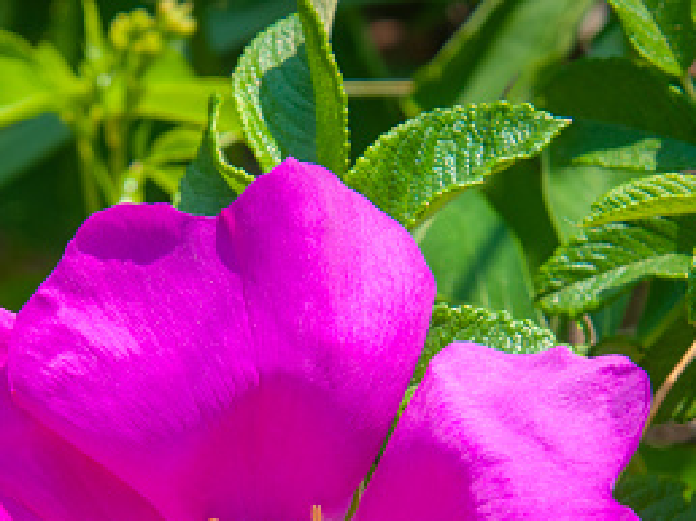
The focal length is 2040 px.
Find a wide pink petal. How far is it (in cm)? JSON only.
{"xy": [227, 346], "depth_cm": 20.4}
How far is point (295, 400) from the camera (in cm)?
20.7
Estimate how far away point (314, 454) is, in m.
0.213
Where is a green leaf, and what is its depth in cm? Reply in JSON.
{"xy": [449, 155], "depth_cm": 20.2}
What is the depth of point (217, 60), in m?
0.315
